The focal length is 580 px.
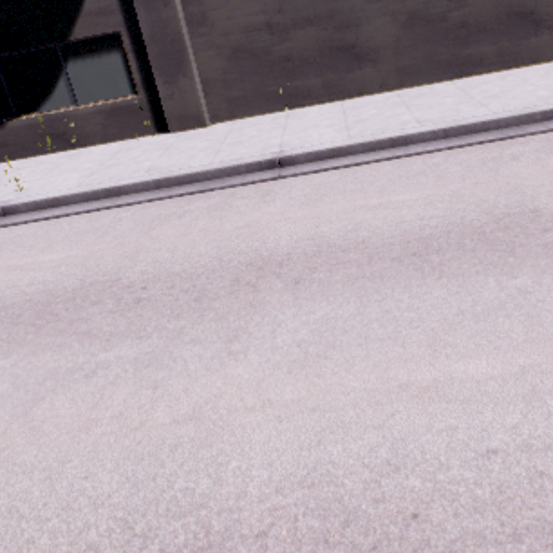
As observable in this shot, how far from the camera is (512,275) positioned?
535 centimetres

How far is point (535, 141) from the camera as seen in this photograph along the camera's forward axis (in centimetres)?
854

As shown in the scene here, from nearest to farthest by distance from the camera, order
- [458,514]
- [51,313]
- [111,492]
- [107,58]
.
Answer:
[458,514] < [111,492] < [51,313] < [107,58]

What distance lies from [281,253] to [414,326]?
231 cm

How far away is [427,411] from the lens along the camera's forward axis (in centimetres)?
406

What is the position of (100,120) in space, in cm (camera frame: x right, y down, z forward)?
(-412, -372, 1357)

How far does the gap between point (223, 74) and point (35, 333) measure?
844 centimetres

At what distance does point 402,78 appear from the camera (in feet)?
41.6

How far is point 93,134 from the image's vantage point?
13752 millimetres

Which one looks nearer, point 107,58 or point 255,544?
point 255,544

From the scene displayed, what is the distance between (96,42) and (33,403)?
10.2 meters

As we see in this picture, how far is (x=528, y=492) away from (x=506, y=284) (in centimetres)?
233

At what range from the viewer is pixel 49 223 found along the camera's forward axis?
9.88m

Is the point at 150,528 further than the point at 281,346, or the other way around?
the point at 281,346

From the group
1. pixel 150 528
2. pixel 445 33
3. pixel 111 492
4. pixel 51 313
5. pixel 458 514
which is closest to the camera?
pixel 458 514

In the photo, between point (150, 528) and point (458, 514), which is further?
point (150, 528)

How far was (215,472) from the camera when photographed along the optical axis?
4022mm

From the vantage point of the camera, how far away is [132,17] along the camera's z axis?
40.8 ft

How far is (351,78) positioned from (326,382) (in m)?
9.84

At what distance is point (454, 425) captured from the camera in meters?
3.89

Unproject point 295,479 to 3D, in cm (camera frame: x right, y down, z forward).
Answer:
(13, 127, 381)

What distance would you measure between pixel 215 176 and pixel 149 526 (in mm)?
6979

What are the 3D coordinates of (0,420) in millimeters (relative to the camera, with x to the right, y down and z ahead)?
(-2278, 1165, 5112)
